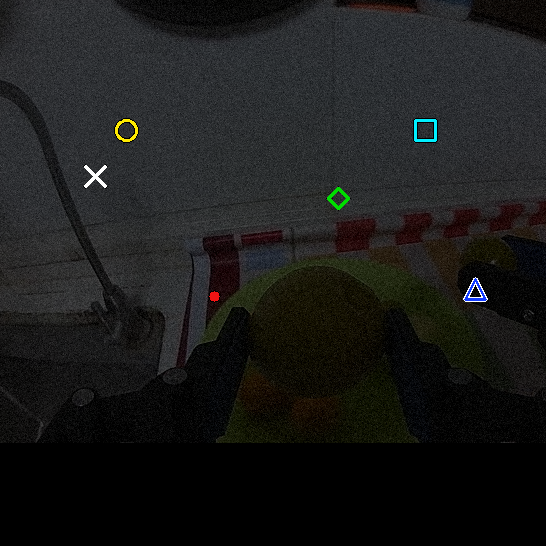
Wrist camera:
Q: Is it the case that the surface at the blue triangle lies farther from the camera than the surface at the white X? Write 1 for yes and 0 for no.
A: 0
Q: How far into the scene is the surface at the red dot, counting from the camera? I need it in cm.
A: 31.0 cm
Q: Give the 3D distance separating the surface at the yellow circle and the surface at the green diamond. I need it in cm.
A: 22.4 cm
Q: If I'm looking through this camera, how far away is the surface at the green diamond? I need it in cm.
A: 33.7 cm
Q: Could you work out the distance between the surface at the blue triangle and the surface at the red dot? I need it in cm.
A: 24.7 cm
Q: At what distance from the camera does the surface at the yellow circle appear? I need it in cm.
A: 27.9 cm
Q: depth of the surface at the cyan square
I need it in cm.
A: 29.6 cm
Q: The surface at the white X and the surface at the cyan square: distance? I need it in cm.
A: 34.0 cm
